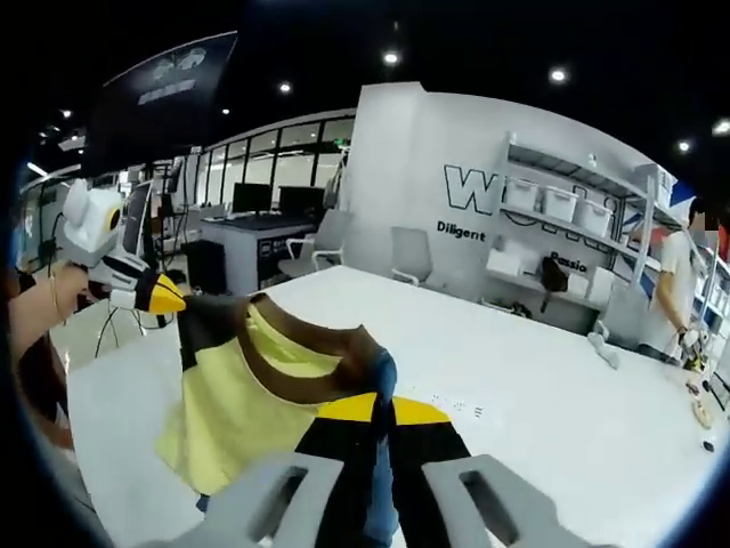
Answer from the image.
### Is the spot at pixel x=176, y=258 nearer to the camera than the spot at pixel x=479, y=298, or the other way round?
spot at pixel x=479, y=298

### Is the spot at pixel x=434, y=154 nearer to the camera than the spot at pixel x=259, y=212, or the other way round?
spot at pixel x=434, y=154

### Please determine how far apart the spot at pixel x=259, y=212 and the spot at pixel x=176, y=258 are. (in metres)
1.87

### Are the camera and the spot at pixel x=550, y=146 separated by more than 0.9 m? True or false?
True

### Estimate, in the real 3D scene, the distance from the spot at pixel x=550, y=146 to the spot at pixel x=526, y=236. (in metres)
1.08

